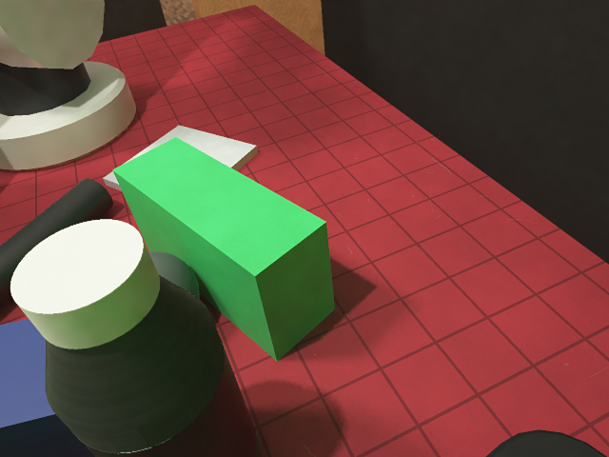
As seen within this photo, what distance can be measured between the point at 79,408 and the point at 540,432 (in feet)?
0.516

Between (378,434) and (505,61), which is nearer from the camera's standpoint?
(378,434)

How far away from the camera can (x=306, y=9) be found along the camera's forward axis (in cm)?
143.1

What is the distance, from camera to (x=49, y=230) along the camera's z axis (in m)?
0.276

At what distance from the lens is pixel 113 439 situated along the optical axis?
0.389 ft

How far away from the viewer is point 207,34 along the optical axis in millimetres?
561

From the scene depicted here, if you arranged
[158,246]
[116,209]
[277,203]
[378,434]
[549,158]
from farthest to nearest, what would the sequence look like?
[549,158] > [116,209] > [158,246] > [277,203] > [378,434]

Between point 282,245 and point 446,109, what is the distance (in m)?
0.363

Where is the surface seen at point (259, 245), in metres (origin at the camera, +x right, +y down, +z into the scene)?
(-0.019, 0.007, 0.193)

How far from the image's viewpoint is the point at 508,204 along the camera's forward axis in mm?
284

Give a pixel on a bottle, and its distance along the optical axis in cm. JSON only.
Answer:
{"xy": [129, 349], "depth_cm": 11.2}

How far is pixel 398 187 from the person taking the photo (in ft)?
1.008

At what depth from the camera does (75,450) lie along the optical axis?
0.578ft

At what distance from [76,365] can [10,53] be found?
29.2cm

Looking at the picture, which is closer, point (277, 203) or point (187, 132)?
point (277, 203)

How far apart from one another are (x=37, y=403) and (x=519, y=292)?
8.40 inches

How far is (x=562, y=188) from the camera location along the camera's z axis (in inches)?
15.17

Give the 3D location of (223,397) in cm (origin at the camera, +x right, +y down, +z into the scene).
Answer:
(-2.4, 5.0, 13.9)
